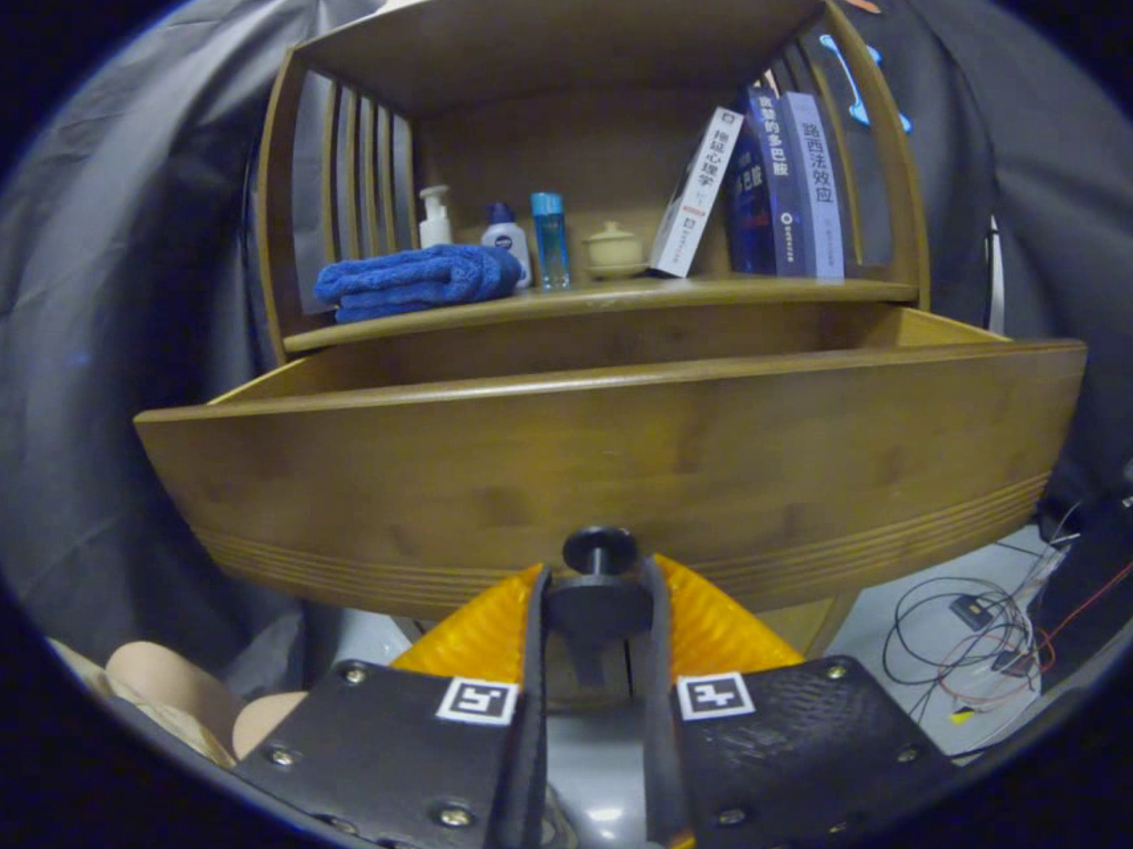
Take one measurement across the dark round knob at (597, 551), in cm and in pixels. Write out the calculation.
Actual size ≈ 2.6 cm
Edges: (563, 551), (636, 551)
Apparent size = 636 - 563 = 73 px
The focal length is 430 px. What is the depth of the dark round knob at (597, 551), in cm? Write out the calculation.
Depth = focal length × actual size / apparent size = 430 × 2.6 / 73 = 15.3 cm
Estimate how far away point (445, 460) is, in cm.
14.8
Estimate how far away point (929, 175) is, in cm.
55.2
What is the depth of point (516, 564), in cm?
15.9
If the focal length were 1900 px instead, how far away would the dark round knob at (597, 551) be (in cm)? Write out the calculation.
Depth = focal length × actual size / apparent size = 1900 × 2.6 / 73 = 67.7 cm
